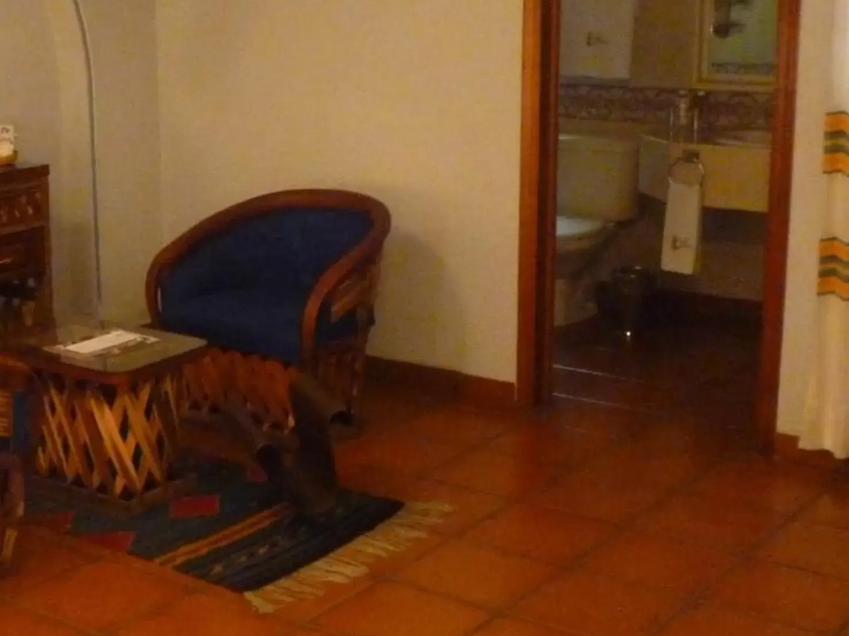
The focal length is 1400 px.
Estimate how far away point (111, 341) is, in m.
4.16
